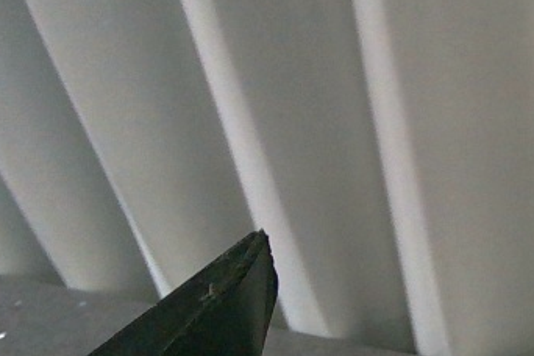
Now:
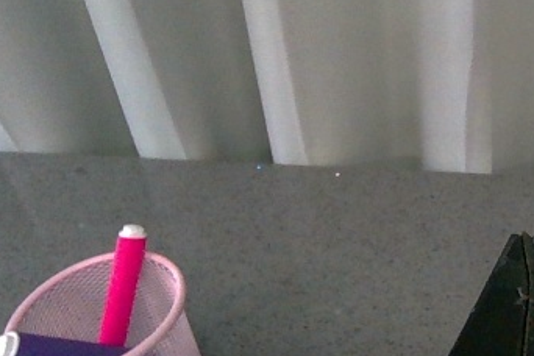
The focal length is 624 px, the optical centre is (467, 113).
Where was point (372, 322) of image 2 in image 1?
out of view
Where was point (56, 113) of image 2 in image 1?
hidden
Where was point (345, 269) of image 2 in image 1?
out of view
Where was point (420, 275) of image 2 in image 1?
out of view
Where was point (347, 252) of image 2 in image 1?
out of view
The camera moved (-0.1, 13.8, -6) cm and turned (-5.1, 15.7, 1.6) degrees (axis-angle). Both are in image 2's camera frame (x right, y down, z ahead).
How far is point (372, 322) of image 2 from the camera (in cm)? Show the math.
Same point in image 1: out of view, so can't triangulate
Depth ≈ 45.3 cm
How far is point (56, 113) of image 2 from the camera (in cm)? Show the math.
Same point in image 1: hidden, so can't triangulate
Depth ≈ 64.2 cm
